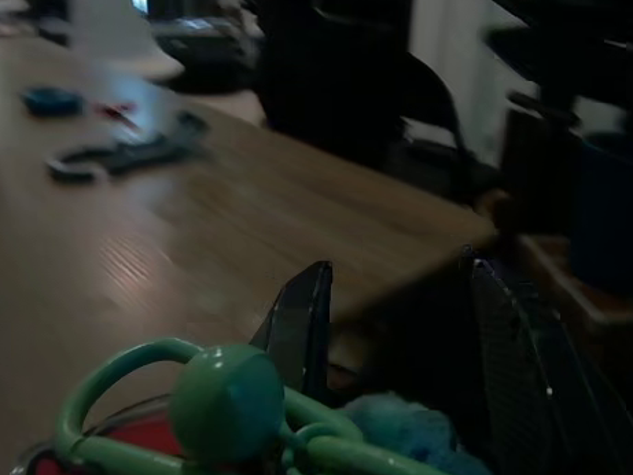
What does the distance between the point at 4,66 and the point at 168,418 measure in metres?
0.97

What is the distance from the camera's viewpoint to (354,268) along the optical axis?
39.0cm

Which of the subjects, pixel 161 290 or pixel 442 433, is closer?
pixel 442 433

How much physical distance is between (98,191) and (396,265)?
269 millimetres

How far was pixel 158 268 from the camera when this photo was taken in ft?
1.26

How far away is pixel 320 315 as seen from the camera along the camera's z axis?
0.09 meters

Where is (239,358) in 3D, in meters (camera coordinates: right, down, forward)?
(-0.009, 0.014, 0.064)

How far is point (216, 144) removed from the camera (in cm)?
62.3

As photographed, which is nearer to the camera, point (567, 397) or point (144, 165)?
point (567, 397)

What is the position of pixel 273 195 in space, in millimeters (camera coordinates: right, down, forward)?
(-38, -38, 501)

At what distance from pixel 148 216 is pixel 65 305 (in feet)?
0.42

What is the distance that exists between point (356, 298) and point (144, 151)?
31.5 centimetres

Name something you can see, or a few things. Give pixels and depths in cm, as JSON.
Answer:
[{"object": "keys", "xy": [253, 445], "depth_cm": 6.2}]

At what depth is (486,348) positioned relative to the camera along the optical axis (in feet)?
0.30

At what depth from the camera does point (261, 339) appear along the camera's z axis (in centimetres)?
8.2

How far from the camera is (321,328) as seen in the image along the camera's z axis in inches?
3.28

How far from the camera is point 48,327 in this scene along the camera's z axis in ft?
1.06

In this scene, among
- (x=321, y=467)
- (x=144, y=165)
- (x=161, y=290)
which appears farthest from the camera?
(x=144, y=165)
